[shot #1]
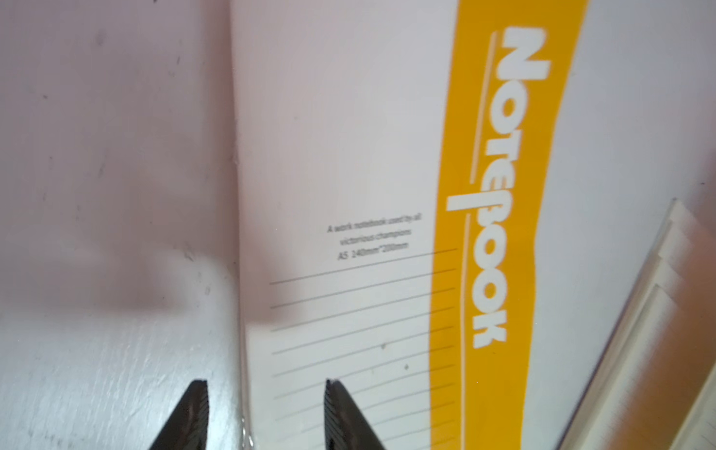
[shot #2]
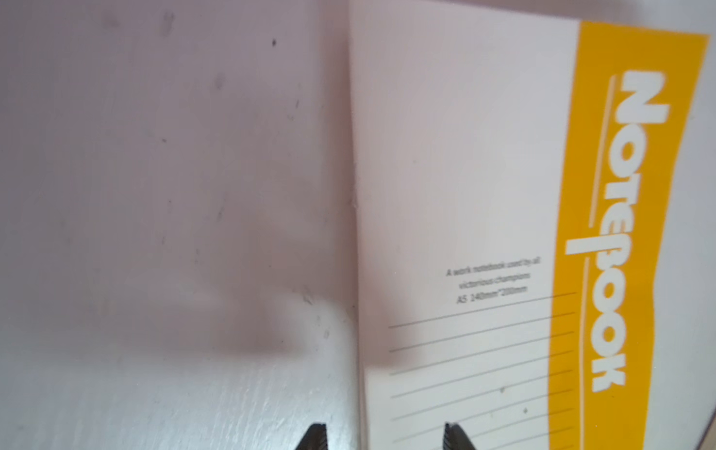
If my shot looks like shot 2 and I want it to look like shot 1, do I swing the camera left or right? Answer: right
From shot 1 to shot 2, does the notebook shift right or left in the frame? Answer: right
